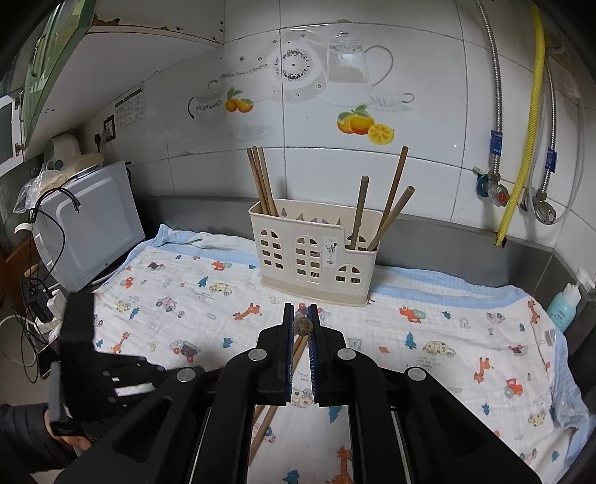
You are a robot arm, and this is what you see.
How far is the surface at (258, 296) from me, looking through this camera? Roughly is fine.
Estimated at 39 cm.

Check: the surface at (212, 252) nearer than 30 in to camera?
Yes

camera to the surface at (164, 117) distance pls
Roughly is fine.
Depth: 43 cm.

